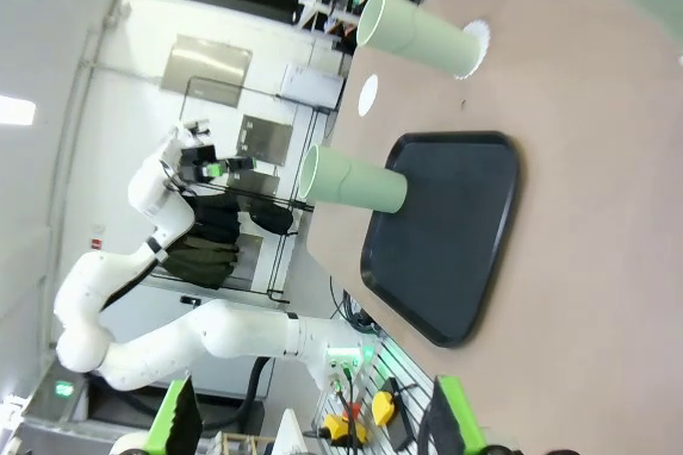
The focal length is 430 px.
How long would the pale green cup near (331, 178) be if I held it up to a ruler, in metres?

Best guess, 0.169 m.

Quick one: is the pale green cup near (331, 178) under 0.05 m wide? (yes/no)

no

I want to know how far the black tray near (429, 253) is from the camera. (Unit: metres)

I'd estimate 0.578 m.

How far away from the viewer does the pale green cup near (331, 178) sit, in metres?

The camera is 0.621 m from the pale green cup near (331, 178).

